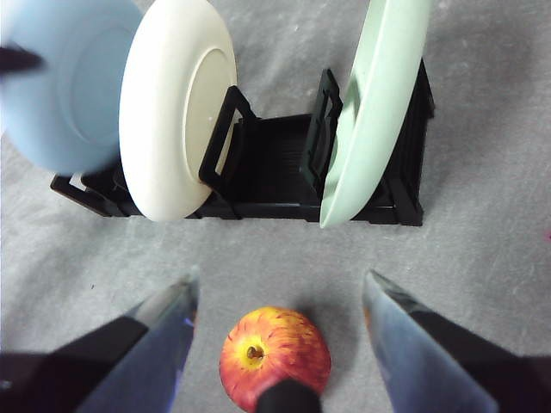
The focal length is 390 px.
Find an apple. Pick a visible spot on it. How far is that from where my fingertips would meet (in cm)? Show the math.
Where the fingertips would meet: pixel (281, 280), depth ≈ 13.4 cm
Apple: pixel (274, 346), depth ≈ 24.8 cm
Ahead = object depth - fingertip depth = 24.8 - 13.4 = 11.4 cm
Right of the fingertips ≈ -0.5 cm
Down from the fingertips ≈ 6.4 cm
Total distance = √(ahead² + right² + down²) = √(11.4² + (-0.5)² + 6.4²) = 13.1 cm
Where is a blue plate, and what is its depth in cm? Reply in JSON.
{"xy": [60, 107], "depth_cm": 32.7}
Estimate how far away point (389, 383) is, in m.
0.111
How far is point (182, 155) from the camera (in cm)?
30.0
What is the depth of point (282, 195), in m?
0.381
